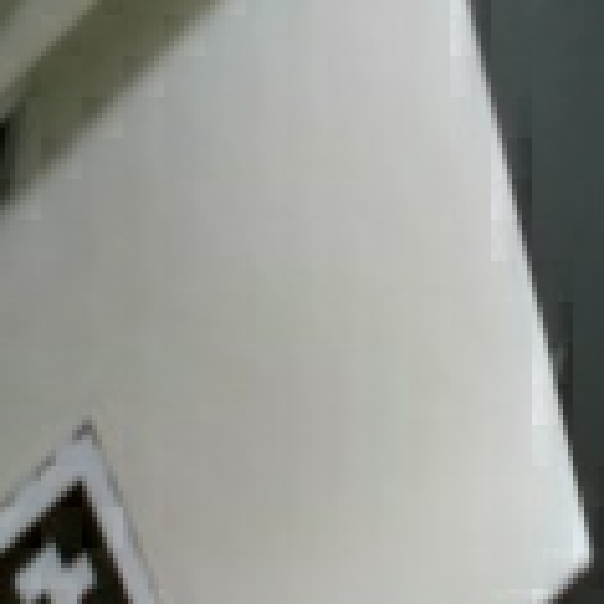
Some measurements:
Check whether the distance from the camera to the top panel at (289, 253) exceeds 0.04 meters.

Yes.

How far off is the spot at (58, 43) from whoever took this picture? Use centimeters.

About 10.7 centimeters.

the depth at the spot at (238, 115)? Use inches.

About 3.2 inches.

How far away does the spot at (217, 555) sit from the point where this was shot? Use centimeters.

About 9.2 centimeters.

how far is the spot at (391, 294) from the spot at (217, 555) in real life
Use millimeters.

About 26 millimeters.

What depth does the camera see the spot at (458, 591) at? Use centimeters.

About 9.9 centimeters.

